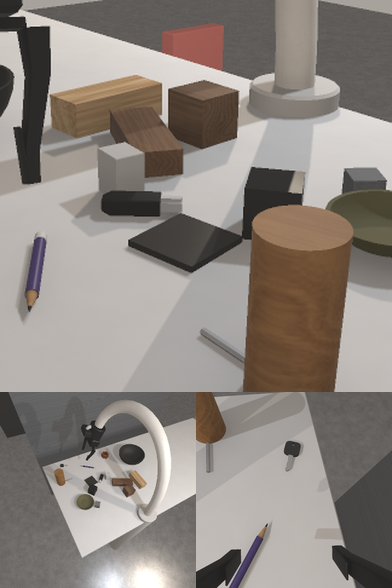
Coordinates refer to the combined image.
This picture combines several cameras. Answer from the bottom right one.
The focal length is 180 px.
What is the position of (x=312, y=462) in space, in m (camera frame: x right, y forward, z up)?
(0.024, 0.233, 0.035)

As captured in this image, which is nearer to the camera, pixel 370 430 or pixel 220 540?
pixel 220 540

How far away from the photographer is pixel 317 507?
0.701 ft

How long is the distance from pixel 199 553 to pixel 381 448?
1341mm

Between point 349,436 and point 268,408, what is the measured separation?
3.736 ft

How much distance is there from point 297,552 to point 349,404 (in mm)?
1441

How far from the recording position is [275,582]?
0.602 feet

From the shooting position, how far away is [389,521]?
24.04 inches

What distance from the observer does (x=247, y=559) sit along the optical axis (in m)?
0.18

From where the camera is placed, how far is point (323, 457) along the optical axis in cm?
120.5

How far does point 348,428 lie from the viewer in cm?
130.3

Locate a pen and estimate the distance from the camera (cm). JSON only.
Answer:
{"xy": [248, 559], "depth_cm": 18.1}

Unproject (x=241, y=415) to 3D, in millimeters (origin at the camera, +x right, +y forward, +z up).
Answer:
(-72, 248, 102)

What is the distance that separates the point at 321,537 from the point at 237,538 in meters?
0.09

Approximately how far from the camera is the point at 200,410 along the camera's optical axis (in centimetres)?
18.1

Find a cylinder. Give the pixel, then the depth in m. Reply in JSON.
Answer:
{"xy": [198, 414], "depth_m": 0.184}

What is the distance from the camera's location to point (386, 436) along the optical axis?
4.287 feet

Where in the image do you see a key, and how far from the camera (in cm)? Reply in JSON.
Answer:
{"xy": [291, 452], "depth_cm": 23.1}
